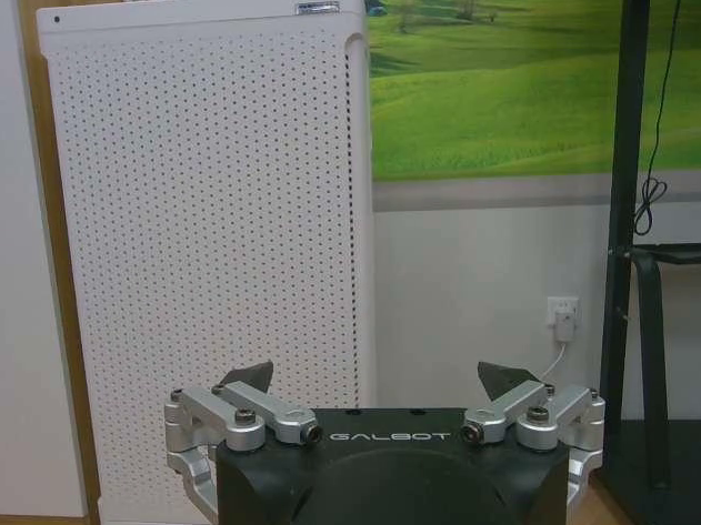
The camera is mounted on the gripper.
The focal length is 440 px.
In camera coordinates, point (687, 440) has a depth of 108.6 centimetres.
Weighing point (58, 482) against point (486, 81) for camera distance, the nearer is point (58, 482).
Relative to the camera, point (332, 310) sits at a depth of 75.7 centimetres.
